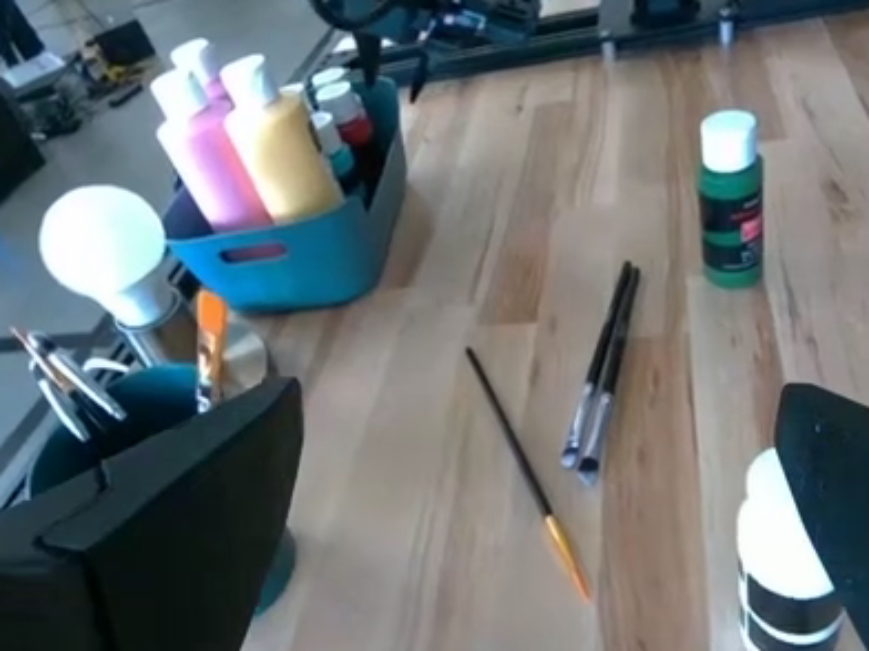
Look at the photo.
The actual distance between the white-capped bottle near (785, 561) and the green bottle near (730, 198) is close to 21 cm.
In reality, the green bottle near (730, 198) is 3 cm wide.
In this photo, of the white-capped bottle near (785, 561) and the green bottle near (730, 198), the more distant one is the green bottle.
